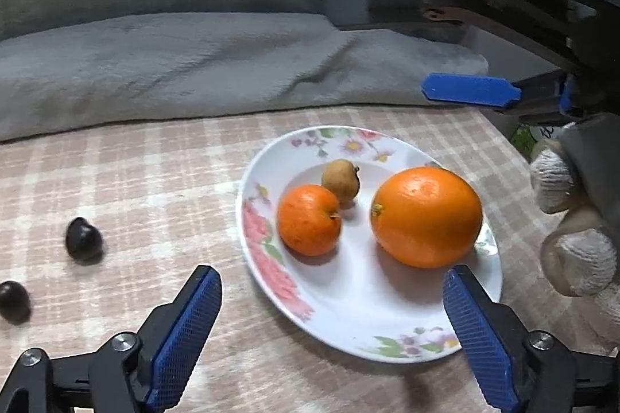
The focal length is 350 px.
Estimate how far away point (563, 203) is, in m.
0.116
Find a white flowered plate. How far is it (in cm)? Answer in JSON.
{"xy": [375, 308], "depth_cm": 19.9}
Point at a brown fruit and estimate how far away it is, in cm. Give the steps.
Pixel: (340, 176)
Opposite edges: (327, 164), (357, 193)
Apparent size = √((357 - 327)² + (193 - 164)²) = 42 px
Physical size ≈ 2.8 cm
Depth = focal length · physical size / apparent size = 350 · 2.8 / 42 = 23.3 cm
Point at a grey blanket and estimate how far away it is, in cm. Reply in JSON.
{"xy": [79, 31], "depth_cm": 20.4}
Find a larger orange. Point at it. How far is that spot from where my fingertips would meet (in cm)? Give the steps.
Where the fingertips would meet: pixel (331, 268), depth ≈ 13.1 cm
Larger orange: pixel (426, 212), depth ≈ 19.4 cm
Ahead = object depth - fingertip depth = 19.4 - 13.1 = 6.3 cm
Right of the fingertips ≈ 5.3 cm
Down from the fingertips ≈ -1.4 cm
Distance = √(ahead² + right² + down²) = √(6.3² + 5.3² + (-1.4)²) = 8.4 cm
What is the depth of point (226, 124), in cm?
28.5
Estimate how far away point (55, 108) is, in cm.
20.4
